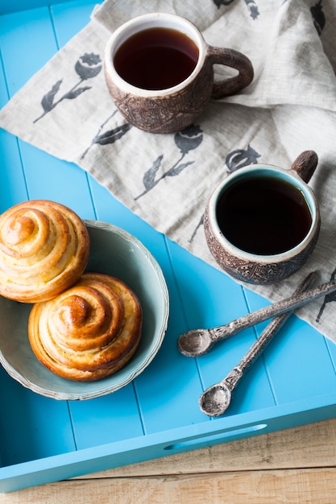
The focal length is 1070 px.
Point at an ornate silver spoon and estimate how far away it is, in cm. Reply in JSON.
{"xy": [230, 381], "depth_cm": 87.1}
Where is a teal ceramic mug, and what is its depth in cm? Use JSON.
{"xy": [263, 220], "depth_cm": 85.7}
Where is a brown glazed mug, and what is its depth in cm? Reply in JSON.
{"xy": [167, 92], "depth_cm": 86.4}
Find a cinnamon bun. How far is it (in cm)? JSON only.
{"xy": [87, 328], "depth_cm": 81.3}
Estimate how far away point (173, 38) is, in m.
0.90
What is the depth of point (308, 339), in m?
0.89
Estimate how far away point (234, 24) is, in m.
0.96
